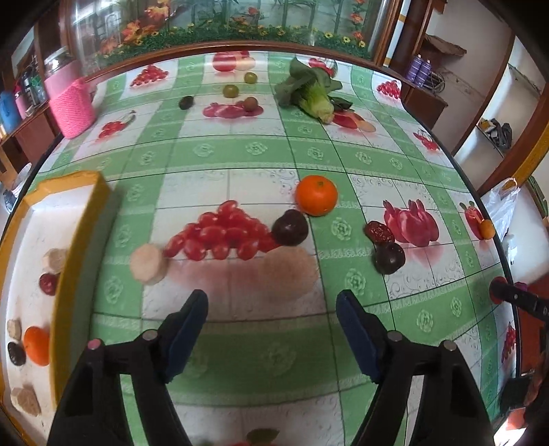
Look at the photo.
<question>Given the leafy green vegetable near [307, 87] and the dark fruit near [290, 228], return the one closer to the camera.</question>
<answer>The dark fruit.</answer>
<question>How wide is the dark fruit near [290, 228], so I know how far to open the claw?</question>
<answer>Approx. 1.1 in.</answer>
<question>What is the distance between the camera and the red fruit near [193, 248]?</question>
<answer>Approx. 6.0 in.</answer>
<question>how far the red fruit near [193, 248] from the dark fruit near [290, 228]</question>
<answer>Approx. 2.9 in.</answer>
